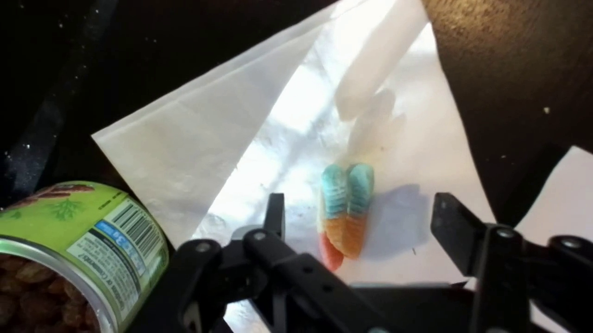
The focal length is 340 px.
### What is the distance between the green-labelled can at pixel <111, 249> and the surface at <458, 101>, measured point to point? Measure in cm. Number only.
17.7

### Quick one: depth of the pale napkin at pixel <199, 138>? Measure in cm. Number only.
17.5

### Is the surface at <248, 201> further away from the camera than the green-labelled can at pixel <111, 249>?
yes

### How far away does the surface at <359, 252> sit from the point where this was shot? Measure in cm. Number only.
19.6

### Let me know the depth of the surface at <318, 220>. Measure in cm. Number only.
19.1

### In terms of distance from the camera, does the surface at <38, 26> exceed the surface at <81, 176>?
no

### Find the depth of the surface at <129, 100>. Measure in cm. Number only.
16.9

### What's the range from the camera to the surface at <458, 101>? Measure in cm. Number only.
16.9

